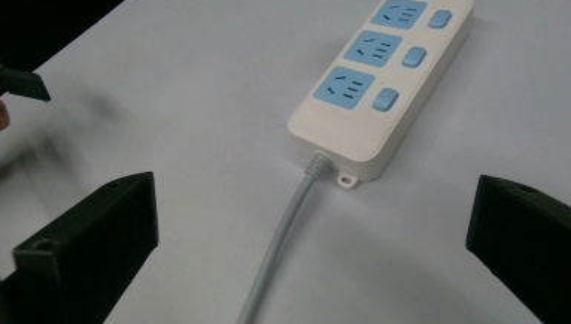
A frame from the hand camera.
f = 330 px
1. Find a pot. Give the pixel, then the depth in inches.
The camera can't see the pot from here.
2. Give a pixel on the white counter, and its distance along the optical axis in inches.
(187,91), 13.2 inches
